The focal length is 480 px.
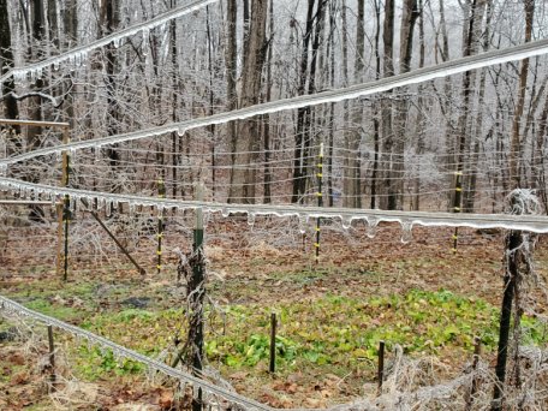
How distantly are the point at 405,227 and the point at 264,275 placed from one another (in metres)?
5.98

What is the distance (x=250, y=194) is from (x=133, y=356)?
8.87 m

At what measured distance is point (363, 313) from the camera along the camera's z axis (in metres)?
5.07

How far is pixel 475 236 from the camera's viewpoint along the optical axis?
10.2m

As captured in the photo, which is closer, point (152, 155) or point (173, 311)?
point (173, 311)

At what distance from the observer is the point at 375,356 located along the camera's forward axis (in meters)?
3.94

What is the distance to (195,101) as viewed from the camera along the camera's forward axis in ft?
43.9

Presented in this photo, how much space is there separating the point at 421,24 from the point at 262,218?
9.32 m

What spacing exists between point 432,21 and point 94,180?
48.2 ft

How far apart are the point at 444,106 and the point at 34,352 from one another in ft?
49.8

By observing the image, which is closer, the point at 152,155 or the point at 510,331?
the point at 510,331

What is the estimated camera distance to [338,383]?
133 inches

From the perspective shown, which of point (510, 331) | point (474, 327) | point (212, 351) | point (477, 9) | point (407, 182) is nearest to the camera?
point (510, 331)

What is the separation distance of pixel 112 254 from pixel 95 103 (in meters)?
3.47

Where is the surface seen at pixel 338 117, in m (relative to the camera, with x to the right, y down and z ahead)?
(2.21, -3.06, 16.85)

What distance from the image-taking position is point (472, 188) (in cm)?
1678

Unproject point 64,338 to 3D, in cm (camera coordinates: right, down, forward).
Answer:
(-182, 115, 407)

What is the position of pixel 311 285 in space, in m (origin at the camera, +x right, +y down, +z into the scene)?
(0.49, 1.05, 6.35)

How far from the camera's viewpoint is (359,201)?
15582 mm

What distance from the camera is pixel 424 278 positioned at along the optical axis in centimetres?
681

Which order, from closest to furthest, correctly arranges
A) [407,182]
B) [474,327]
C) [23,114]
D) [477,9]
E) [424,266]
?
[474,327] < [424,266] < [477,9] < [23,114] < [407,182]

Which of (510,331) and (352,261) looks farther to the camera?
(352,261)

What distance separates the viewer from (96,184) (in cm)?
877
